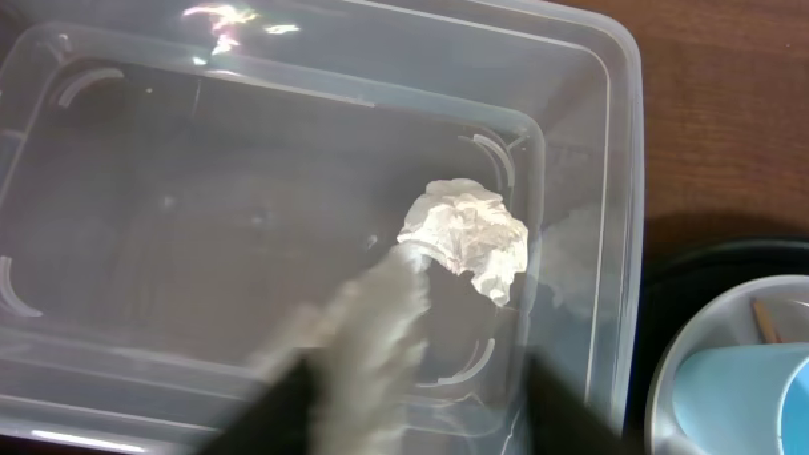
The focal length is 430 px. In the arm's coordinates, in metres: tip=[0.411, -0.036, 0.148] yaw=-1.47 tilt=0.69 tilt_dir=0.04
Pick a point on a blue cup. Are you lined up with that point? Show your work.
Blue cup: pixel (759, 395)
Where the gripper would land if it went straight down: (403, 338)
Error right in the image ≈ 0.143 m
Error up in the image ≈ -0.017 m
Image right, in the arm's axes = (cos(yaw), sin(yaw)) = (cos(-1.47), sin(-1.47)) = (0.101, -0.995)
Image up, in the arm's axes = (-sin(yaw), cos(yaw)) = (0.995, 0.101)
Move = error right * image right + error up * image up = 0.143 * (0.101, -0.995) + (-0.017) * (0.995, 0.101) = (-0.002, -0.144) m
Target = tip + move = (0.411, -0.036) + (-0.002, -0.144) = (0.409, -0.180) m
Distance to move = sqrt((-0.002)^2 + (-0.144)^2) = 0.144 m
Lined up (within 0.02 m)? 0.144 >= 0.02, so no
